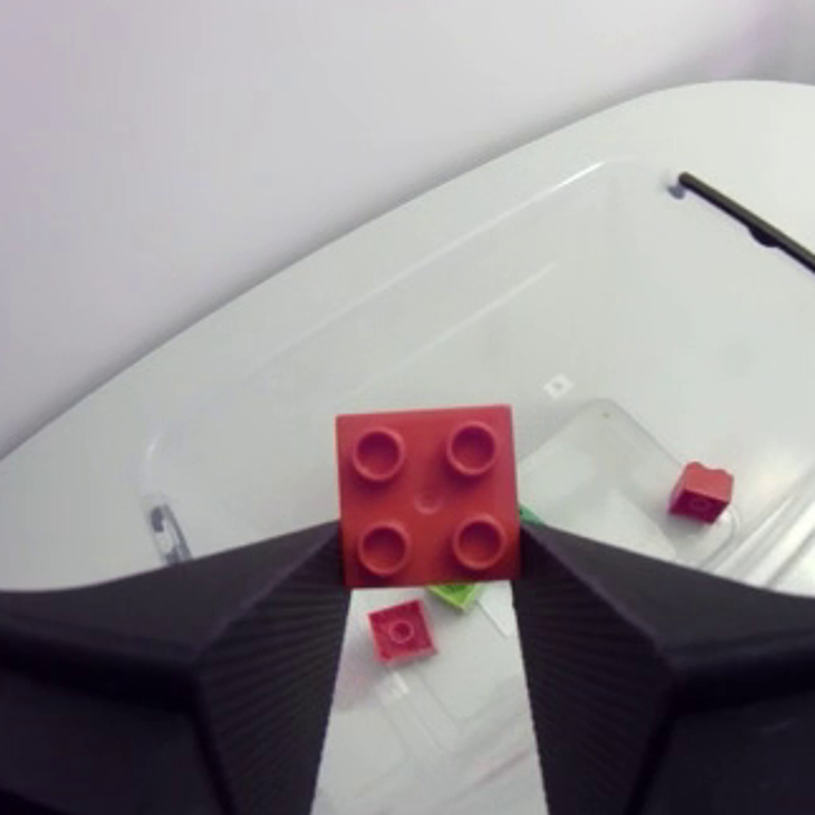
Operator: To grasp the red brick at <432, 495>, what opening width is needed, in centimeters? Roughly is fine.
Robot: 3 centimeters
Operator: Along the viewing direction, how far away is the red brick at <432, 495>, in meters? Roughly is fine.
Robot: 0.10 meters
